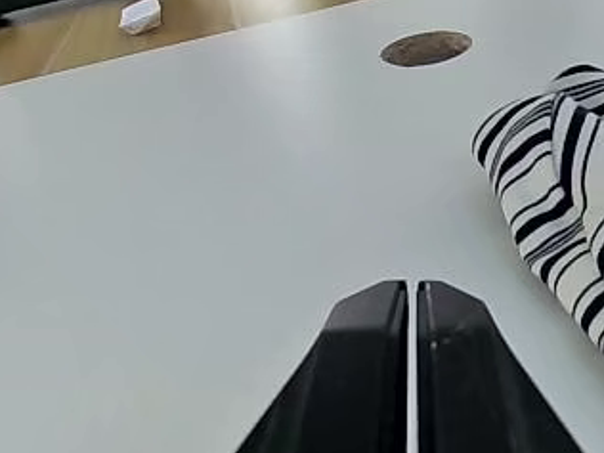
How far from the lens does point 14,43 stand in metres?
0.534

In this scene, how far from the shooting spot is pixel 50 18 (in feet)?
1.900

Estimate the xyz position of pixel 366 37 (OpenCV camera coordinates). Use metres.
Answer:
(0.041, -0.119, 0.375)

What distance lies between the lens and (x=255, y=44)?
407 millimetres

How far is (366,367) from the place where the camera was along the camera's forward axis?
6.8cm

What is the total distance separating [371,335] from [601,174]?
0.117 metres

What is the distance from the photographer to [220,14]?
0.486 metres

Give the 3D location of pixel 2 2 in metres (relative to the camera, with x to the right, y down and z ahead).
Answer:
(-0.253, -0.193, 0.590)

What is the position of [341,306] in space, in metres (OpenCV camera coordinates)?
(0.006, 0.012, 0.086)

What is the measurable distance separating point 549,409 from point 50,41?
1.730 ft

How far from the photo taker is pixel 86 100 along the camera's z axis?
1.265ft

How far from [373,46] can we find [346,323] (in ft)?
1.012

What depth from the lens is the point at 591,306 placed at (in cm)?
13.9

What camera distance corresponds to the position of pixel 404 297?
0.289 feet

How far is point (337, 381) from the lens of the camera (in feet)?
0.218
